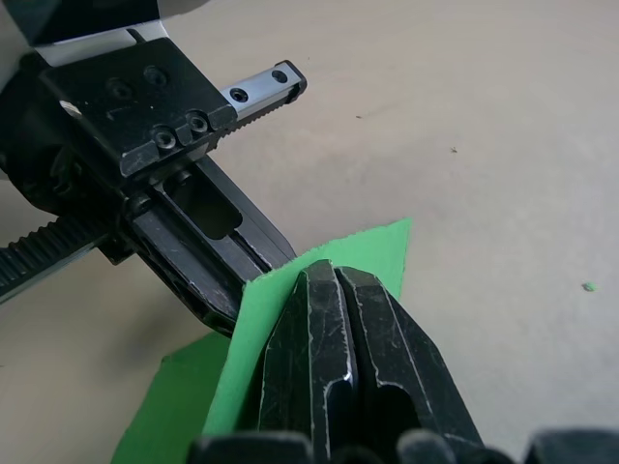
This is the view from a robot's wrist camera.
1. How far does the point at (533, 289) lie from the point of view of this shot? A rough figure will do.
131mm
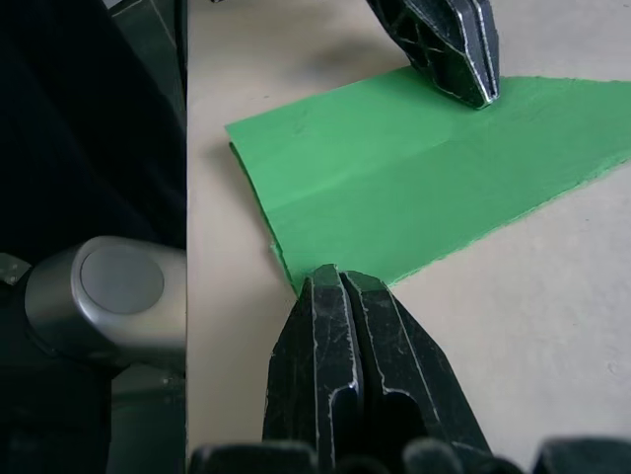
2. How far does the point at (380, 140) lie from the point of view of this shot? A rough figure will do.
134mm
